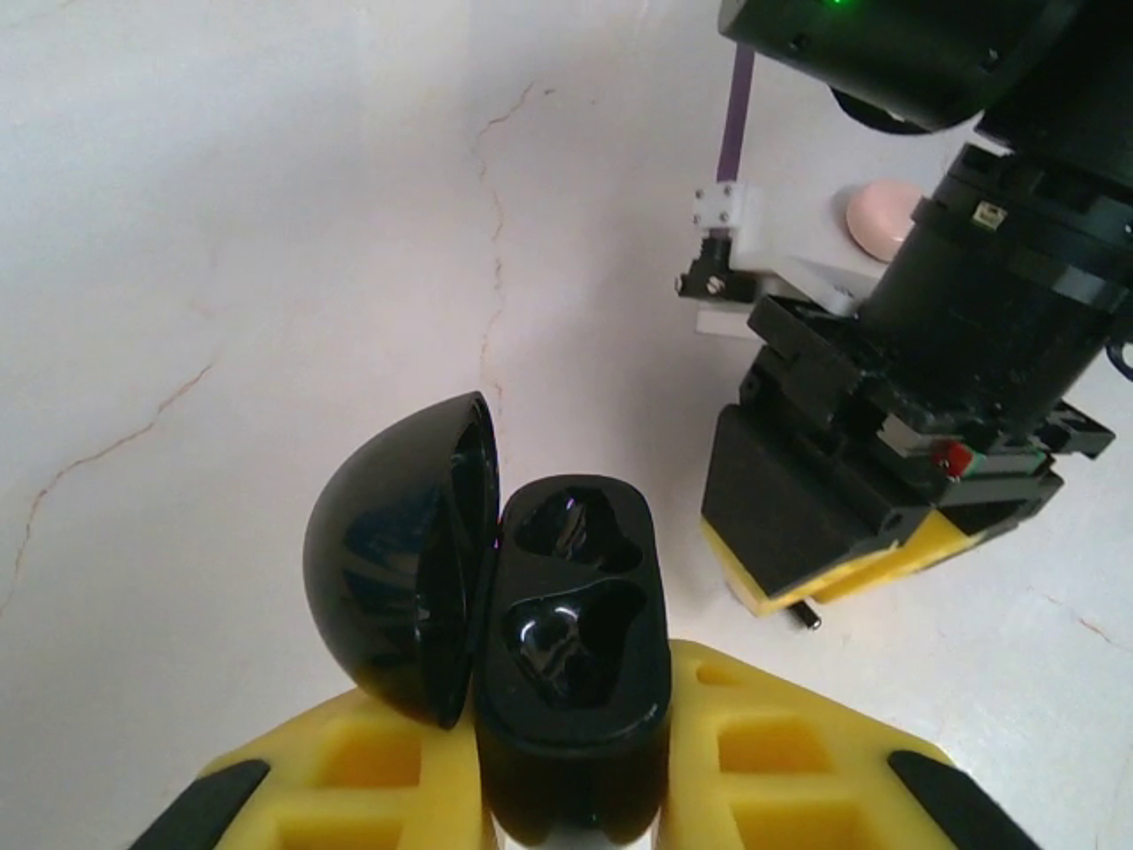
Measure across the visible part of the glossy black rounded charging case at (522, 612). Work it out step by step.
Physical size ≈ 4.5 cm
Edges: (358, 452), (665, 751)
Apparent size = √((665 − 358)² + (751 − 452)²) = 429 px
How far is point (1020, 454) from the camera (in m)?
0.179
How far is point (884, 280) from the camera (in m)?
0.193
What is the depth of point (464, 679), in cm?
7.1
